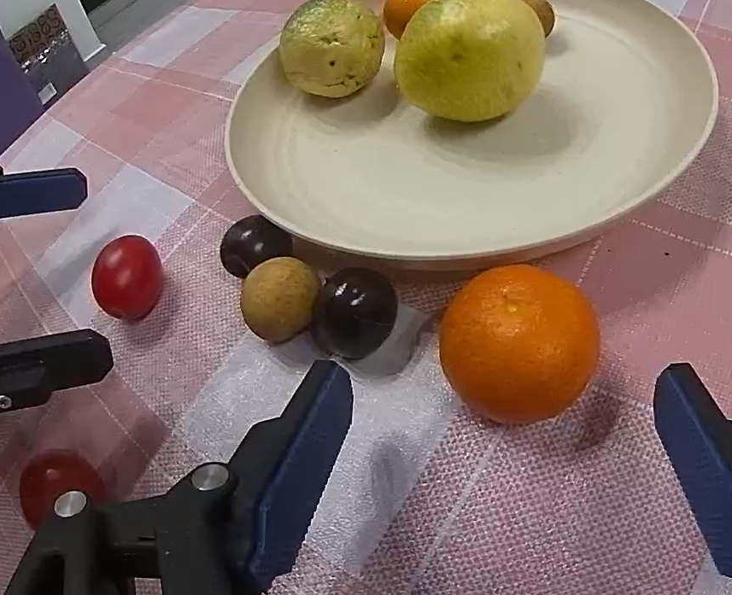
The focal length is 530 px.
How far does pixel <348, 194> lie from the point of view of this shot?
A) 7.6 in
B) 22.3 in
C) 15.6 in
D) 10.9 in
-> A
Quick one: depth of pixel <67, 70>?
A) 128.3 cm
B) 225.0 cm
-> A
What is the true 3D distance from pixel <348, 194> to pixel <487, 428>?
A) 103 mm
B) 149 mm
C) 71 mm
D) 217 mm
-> A
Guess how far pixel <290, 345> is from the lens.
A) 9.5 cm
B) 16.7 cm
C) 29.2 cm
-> B
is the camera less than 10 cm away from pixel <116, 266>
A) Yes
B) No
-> B
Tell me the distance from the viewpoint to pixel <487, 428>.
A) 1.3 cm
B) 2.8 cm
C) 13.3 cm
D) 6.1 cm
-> C
